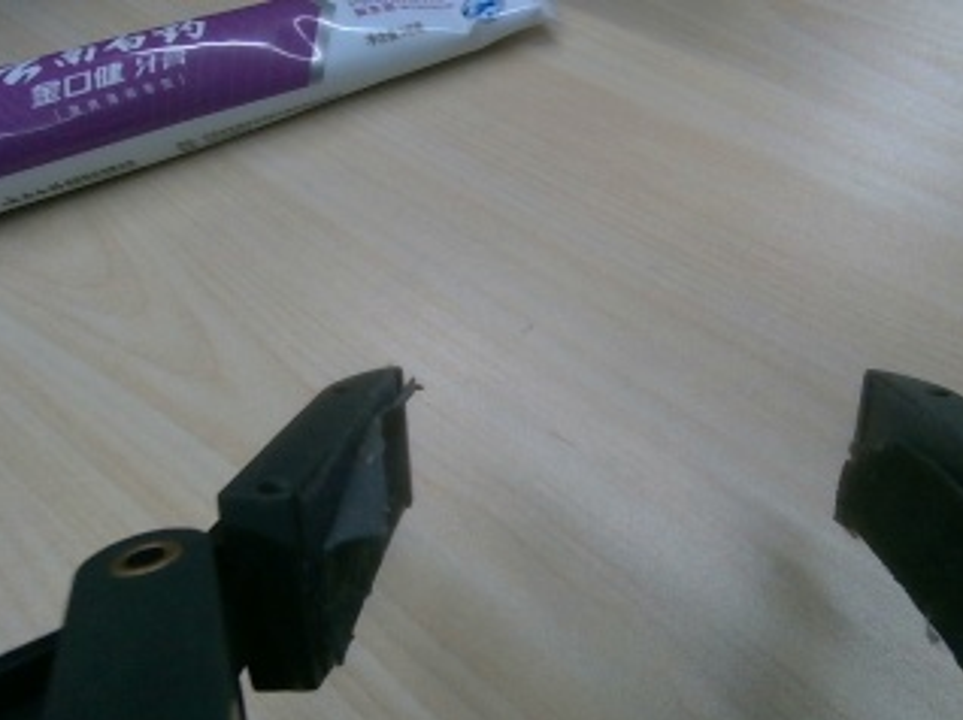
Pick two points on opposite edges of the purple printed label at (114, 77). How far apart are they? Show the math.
Actual size ≈ 2.4 cm
Endpoints: (104, 42), (132, 134)
Size in pixels = sqrt((132 - 104)^2 + (134 - 42)^2) = 96 px
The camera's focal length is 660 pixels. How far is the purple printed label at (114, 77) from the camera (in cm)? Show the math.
Depth = focal length * actual size / size in pixels = 660 * 2.4 / 96 = 16.5 cm
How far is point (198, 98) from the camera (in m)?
0.17
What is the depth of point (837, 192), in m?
0.17
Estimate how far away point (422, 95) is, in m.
0.19
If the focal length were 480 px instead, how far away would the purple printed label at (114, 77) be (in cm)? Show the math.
Depth = focal length * actual size / size in pixels = 480 * 2.4 / 96 = 12.0 cm
